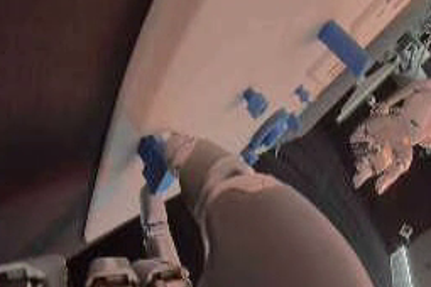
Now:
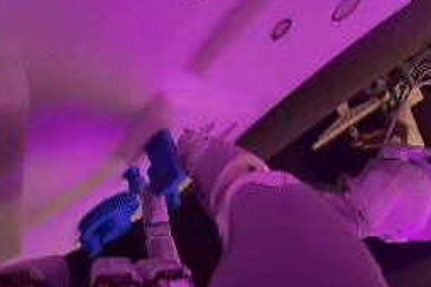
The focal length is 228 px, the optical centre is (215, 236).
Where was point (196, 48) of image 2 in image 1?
[357, 18]
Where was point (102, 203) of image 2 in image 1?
[275, 112]
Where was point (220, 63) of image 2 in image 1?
[359, 26]
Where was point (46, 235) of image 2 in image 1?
[249, 126]
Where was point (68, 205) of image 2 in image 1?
[275, 100]
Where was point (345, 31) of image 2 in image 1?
[393, 11]
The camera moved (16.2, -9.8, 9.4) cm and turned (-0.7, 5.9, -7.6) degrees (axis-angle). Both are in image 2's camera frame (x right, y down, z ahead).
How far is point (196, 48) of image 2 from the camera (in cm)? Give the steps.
Same point in image 1: (357, 18)
Lens distortion: too large to triangulate
Depth by eye: about 8.8 cm
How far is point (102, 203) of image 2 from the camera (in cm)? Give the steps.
Same point in image 1: (275, 112)
Lens distortion: too large to triangulate
Depth by eye: about 18.1 cm
